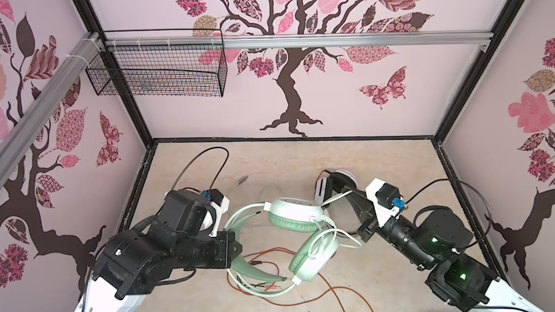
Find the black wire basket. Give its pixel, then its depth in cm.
(161, 63), 96.2 cm
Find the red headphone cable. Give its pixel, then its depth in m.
(332, 291), 0.862 m
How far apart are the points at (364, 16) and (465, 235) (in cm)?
70.8
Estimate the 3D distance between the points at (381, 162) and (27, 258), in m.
1.087
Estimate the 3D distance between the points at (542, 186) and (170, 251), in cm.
90.9
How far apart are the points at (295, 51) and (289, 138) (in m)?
0.368
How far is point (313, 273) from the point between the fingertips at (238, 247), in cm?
19.7
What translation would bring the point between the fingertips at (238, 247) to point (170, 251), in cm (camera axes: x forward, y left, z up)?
-20.3, 7.1, 4.7
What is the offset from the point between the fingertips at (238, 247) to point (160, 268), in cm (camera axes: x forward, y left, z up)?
-22.9, 7.5, 3.1
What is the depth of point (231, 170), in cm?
115.5
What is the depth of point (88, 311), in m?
0.390
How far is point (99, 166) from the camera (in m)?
0.949
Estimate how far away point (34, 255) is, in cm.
70.0
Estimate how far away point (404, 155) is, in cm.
118.6
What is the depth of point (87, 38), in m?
0.859
